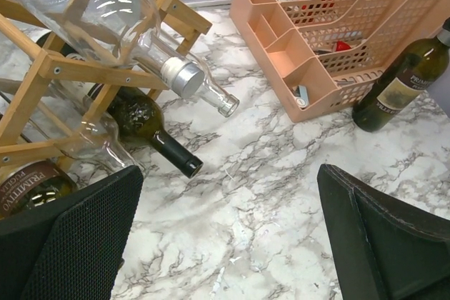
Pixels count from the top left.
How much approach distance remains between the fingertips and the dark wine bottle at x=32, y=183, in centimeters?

Approximately 9.0 cm

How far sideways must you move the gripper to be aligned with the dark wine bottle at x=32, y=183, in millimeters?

220 mm left

